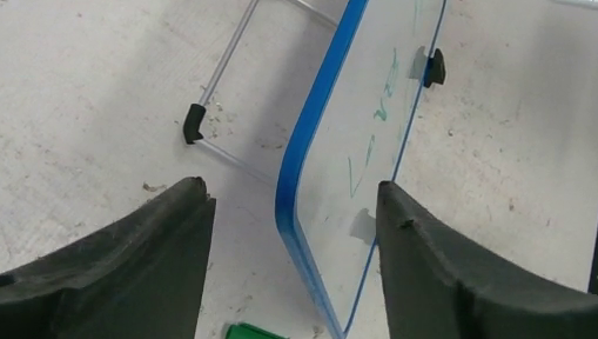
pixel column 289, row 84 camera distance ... 377 millimeters.
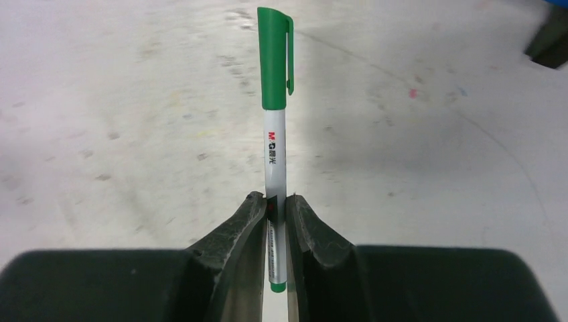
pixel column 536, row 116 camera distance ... 156 millimeters.
